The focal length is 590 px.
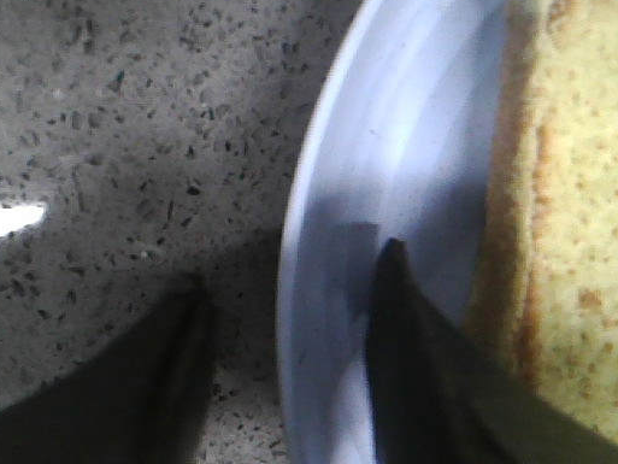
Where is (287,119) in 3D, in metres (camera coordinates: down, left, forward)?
(-0.025, 0.005, 0.131)

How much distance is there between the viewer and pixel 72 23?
11.4 centimetres

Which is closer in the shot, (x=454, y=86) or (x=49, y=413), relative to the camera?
(x=49, y=413)

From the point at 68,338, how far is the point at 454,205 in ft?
0.295

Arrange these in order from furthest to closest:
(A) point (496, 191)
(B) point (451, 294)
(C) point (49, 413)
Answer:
(B) point (451, 294) → (A) point (496, 191) → (C) point (49, 413)

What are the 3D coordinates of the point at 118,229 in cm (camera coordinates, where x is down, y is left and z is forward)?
(-0.1, 4.0, 12.5)

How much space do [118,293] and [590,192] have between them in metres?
0.097

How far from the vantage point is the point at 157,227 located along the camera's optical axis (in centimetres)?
12.7

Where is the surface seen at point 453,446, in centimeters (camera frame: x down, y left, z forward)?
(2.6, -1.8, 7.6)

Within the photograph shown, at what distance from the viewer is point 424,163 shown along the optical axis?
0.135 m

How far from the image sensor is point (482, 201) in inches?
5.50

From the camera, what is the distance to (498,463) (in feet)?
0.225

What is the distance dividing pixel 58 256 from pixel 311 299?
5.3 cm

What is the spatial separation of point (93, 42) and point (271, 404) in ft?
0.293

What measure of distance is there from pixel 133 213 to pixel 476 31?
8.5cm

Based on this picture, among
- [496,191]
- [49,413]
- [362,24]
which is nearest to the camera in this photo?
[49,413]

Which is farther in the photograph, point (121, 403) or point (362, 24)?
point (362, 24)

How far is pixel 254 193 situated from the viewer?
132mm

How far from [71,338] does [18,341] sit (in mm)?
10

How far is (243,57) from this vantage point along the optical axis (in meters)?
0.125

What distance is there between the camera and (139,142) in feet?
0.401

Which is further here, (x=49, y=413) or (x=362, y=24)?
(x=362, y=24)

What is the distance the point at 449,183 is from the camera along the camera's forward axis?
0.137 metres
